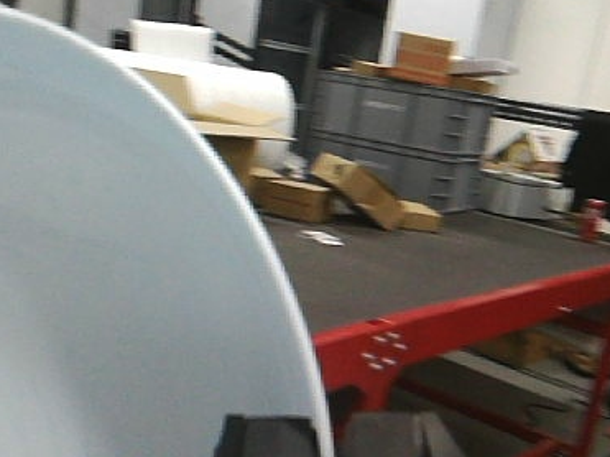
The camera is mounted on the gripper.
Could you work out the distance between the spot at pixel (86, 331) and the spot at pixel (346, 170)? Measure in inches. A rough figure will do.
79
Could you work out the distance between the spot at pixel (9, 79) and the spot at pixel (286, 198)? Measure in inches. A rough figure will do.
81
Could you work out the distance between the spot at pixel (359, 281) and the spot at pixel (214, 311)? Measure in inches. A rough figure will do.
59
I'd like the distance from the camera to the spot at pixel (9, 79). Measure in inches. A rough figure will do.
7
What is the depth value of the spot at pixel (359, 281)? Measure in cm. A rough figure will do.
164
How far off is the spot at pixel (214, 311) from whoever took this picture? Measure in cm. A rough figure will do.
15
